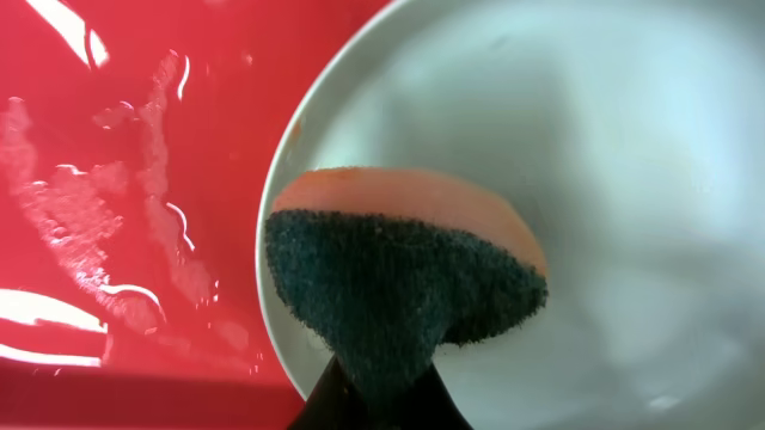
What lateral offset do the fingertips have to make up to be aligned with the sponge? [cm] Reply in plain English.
Roughly 0.4 centimetres to the right for the sponge.
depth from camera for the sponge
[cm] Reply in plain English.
I'd estimate 6.9 centimetres.
